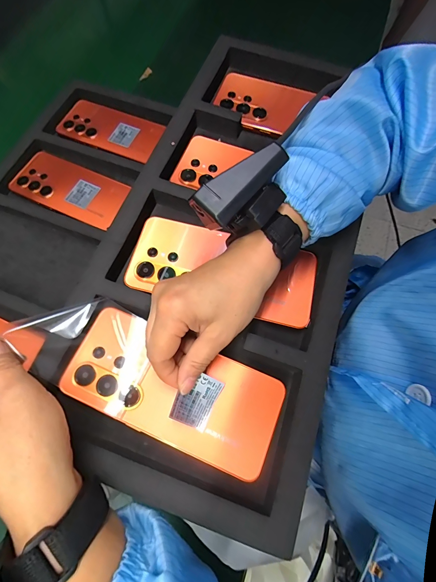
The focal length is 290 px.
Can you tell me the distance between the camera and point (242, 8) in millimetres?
771

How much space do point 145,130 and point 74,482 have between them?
1.483 ft

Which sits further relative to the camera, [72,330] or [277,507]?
[72,330]

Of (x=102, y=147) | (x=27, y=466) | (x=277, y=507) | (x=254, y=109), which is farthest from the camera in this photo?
(x=102, y=147)

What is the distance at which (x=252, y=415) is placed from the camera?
9.09 inches

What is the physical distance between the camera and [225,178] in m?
0.195

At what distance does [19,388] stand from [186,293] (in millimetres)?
113

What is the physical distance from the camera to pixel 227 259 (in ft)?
0.696

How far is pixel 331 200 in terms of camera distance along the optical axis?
0.218 meters

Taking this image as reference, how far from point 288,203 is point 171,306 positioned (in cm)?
11.5

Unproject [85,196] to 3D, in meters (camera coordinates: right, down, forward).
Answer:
(-0.183, -0.131, 0.401)

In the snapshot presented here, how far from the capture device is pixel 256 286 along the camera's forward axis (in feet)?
0.674

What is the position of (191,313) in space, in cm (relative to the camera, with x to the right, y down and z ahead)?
(-1.7, 1.5, 18.9)

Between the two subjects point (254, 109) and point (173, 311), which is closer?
point (173, 311)

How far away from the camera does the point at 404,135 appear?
0.218 metres

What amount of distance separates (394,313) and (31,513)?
0.285 metres

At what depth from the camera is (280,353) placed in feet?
0.763

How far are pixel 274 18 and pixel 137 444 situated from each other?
954 millimetres

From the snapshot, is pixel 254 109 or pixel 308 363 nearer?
pixel 308 363

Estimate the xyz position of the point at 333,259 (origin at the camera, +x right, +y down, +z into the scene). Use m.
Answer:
(0.105, -0.029, 0.263)

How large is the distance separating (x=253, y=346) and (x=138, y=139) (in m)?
0.373

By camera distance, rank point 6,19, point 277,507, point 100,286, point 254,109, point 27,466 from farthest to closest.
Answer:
point 6,19 → point 254,109 → point 100,286 → point 277,507 → point 27,466

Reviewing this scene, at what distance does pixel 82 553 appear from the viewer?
153mm
